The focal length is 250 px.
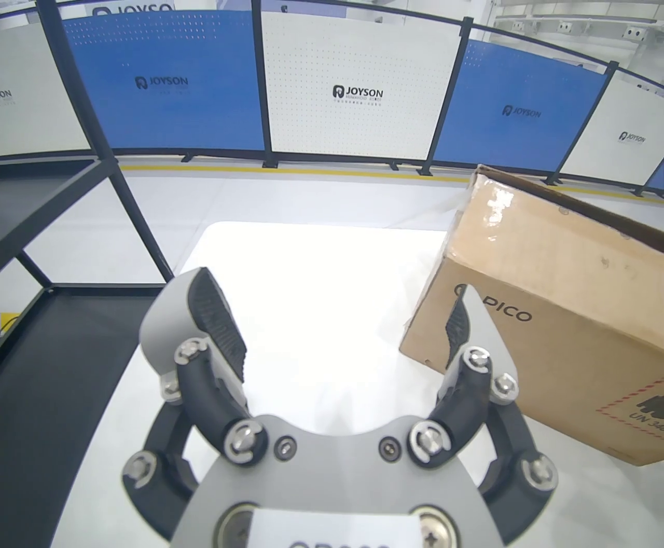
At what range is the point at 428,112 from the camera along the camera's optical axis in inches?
84.14

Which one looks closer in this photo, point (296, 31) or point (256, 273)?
point (256, 273)

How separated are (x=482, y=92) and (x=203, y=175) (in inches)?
98.08

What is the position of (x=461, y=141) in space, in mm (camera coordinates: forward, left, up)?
(2335, -1178, 1276)

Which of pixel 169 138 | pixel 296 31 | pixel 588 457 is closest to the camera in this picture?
pixel 588 457

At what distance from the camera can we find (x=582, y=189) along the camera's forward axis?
8.552ft

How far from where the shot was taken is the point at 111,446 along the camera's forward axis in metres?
0.226

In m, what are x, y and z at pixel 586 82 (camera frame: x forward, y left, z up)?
(1.956, -2.253, 1.748)

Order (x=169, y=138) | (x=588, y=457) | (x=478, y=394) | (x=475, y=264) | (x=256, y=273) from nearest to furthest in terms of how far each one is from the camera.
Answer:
(x=478, y=394)
(x=475, y=264)
(x=588, y=457)
(x=256, y=273)
(x=169, y=138)

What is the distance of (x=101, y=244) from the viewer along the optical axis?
1341 millimetres

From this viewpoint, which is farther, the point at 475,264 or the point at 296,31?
the point at 296,31

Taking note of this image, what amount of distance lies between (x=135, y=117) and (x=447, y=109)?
2.598 meters

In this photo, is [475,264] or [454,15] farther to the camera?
[454,15]

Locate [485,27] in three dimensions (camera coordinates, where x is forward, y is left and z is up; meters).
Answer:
(1.725, -1.128, 1.901)

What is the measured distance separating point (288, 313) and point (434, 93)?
2.473 m

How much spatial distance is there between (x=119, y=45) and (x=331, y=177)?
1766 millimetres

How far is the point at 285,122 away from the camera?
2.048 metres

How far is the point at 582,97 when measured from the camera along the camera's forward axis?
6.708 ft

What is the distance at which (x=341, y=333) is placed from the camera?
0.341 meters

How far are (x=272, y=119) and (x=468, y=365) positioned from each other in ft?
7.910

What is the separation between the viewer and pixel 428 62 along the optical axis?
6.156ft

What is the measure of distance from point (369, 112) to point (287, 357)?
7.706ft

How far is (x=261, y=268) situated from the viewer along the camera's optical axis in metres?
0.416
